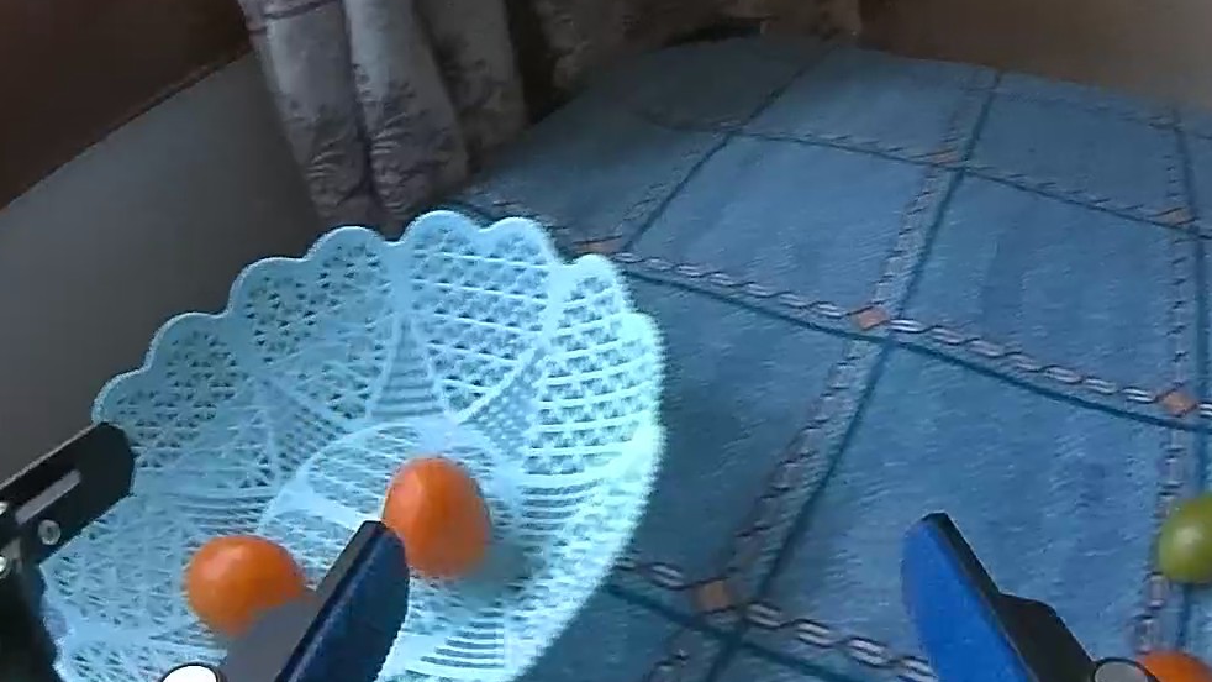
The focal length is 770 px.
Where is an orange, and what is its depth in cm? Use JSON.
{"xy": [438, 515], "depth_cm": 21.0}
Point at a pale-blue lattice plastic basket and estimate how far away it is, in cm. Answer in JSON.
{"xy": [274, 415], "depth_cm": 27.7}
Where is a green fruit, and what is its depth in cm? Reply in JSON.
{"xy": [1200, 544], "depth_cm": 17.7}
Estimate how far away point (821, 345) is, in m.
0.286
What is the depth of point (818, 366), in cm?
27.8
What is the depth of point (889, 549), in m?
0.217
